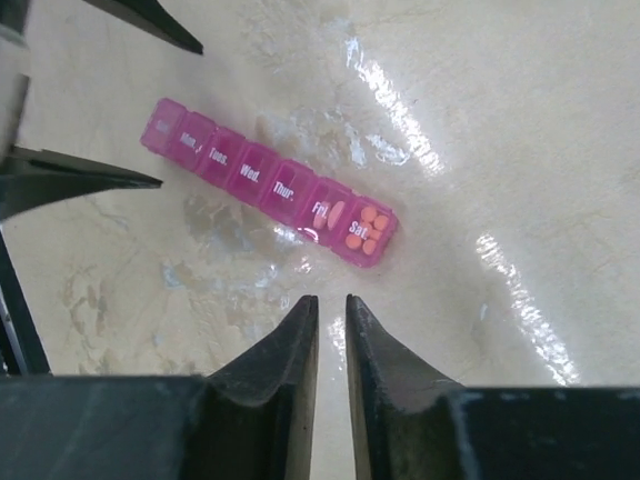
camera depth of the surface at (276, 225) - 30.8 cm
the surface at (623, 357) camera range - 22.7 cm
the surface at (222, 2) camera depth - 34.4 cm
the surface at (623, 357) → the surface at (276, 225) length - 22.3 cm
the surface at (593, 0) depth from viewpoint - 25.2 cm
